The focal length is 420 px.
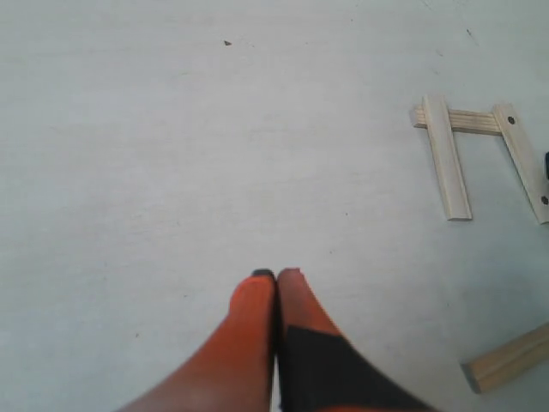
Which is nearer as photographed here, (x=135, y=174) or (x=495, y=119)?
(x=135, y=174)

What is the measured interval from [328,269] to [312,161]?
82mm

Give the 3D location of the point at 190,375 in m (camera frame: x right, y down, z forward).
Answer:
(-0.013, 0.030, 0.068)

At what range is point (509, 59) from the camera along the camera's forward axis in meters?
0.45

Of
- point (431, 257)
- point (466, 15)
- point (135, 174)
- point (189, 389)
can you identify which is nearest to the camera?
point (189, 389)

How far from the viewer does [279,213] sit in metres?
0.29

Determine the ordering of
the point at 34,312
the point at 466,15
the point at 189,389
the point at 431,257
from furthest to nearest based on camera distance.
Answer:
the point at 466,15 > the point at 431,257 > the point at 34,312 > the point at 189,389

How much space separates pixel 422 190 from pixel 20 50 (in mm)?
308

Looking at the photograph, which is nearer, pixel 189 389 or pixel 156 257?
pixel 189 389

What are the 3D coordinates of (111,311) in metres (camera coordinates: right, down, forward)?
(-0.089, 0.068, 0.233)

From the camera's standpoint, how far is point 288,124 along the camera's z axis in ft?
1.07

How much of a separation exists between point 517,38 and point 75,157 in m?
0.47

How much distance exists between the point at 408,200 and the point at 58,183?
0.798ft

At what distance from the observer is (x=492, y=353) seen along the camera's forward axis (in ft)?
0.93

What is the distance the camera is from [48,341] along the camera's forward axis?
0.716ft

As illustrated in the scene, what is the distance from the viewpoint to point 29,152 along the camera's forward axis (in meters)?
0.26

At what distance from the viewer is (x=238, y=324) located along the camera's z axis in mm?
86

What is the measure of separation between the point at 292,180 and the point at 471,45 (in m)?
0.27

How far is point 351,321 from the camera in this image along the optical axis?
26.8 centimetres

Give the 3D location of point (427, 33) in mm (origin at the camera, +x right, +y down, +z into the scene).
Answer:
(155, -154, 429)

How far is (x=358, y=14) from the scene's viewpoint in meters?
0.41

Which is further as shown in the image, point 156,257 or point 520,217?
point 520,217

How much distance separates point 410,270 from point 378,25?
24.5 centimetres
